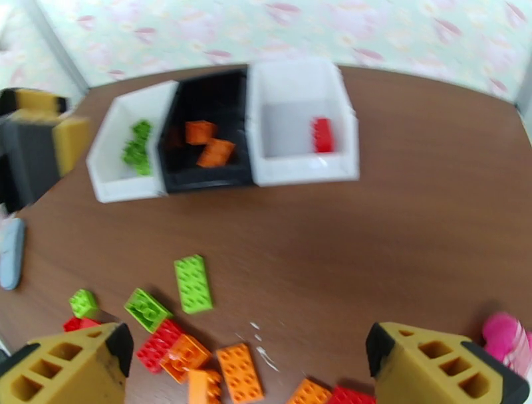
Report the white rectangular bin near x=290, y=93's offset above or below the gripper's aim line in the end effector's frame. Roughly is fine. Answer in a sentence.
For the arm to point straight at the white rectangular bin near x=290, y=93, its up/down shift in the gripper's own frame is 5 centimetres up.
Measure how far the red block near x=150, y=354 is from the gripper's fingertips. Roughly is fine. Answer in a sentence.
The separation between the fingertips and the red block near x=150, y=354 measures 24 centimetres.
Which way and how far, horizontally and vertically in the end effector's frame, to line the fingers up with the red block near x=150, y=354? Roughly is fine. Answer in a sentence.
The alignment correction needed for the red block near x=150, y=354 in the gripper's frame is 12 centimetres left and 18 centimetres down.
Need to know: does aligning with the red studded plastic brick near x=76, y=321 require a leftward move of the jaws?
yep
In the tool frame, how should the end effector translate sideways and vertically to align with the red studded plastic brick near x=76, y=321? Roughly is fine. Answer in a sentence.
The in-plane displacement from the gripper axis to the red studded plastic brick near x=76, y=321 amounts to 24 centimetres left and 19 centimetres down.
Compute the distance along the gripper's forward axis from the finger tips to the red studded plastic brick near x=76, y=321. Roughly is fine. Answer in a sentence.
Depth-wise, along the approach, the red studded plastic brick near x=76, y=321 lies in front of the fingers by 13 centimetres.
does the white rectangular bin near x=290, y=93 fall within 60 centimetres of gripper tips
yep
